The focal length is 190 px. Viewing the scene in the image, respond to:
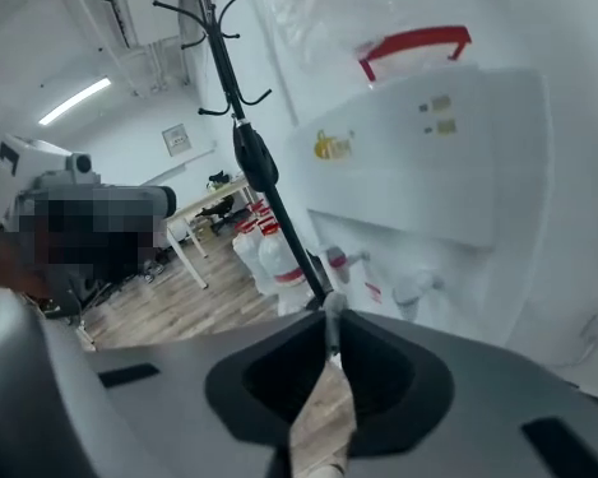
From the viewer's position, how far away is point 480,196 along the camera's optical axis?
2.92 inches

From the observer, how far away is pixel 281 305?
3.863 ft

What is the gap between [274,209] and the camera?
74.4 cm

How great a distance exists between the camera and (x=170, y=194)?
146 millimetres

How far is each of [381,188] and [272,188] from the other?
62.3cm

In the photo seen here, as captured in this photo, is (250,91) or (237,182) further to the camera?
(237,182)

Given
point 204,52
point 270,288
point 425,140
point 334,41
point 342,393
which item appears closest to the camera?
point 425,140

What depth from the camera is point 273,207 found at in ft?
2.431

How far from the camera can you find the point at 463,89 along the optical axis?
5.3cm

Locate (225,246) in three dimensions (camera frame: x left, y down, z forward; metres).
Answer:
(1.016, 0.115, 2.633)

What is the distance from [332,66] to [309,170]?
44.9 centimetres

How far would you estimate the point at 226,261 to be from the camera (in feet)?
7.192

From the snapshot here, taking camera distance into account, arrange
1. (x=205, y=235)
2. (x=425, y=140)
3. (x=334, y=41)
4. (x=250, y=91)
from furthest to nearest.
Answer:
(x=205, y=235) → (x=250, y=91) → (x=334, y=41) → (x=425, y=140)

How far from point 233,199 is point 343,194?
350.0 centimetres

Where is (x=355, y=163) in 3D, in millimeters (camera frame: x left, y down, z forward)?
(-45, -62, 145)

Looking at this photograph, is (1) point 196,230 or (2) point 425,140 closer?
(2) point 425,140

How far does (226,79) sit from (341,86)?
40.7 cm

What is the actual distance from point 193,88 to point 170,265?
334.5cm

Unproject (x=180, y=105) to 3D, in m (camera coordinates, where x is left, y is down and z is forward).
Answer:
(2.429, -2.510, 3.030)

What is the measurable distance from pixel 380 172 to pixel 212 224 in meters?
3.796

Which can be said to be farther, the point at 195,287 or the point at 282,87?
the point at 195,287

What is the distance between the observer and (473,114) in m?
0.056

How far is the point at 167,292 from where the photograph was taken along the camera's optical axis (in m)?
2.063
